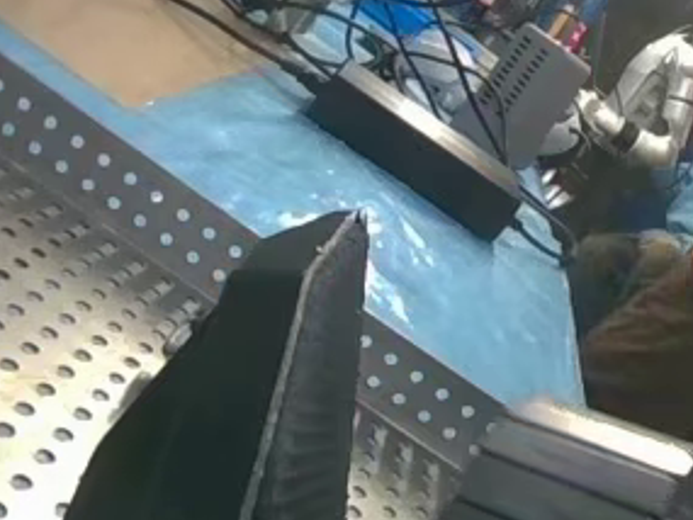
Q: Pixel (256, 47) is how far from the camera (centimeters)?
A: 85.1
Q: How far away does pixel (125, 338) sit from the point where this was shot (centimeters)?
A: 37.3
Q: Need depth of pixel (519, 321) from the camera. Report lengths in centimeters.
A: 64.0
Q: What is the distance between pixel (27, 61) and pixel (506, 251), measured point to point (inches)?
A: 16.5
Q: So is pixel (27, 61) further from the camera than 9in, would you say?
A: Yep.
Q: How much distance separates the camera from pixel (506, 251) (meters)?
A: 0.794
